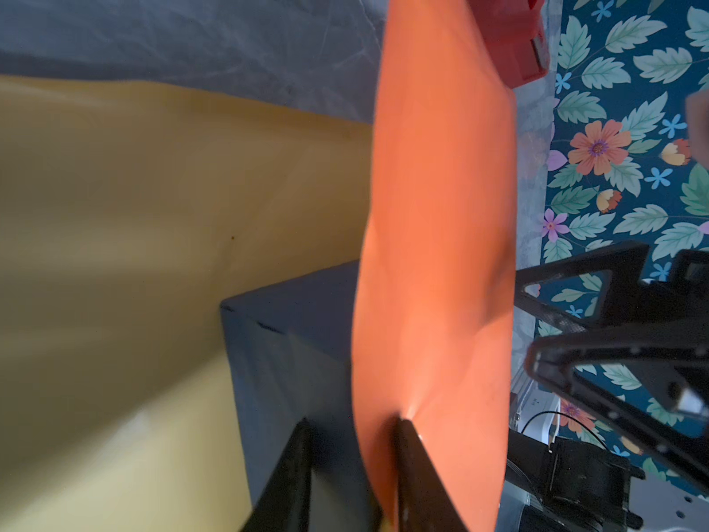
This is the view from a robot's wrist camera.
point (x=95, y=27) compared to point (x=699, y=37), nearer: Point (x=95, y=27)
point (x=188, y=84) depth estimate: 9 centimetres
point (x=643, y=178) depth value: 50 centimetres
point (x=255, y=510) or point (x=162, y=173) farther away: Point (x=162, y=173)
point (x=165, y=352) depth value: 10 centimetres
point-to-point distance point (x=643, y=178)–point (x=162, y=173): 70 centimetres
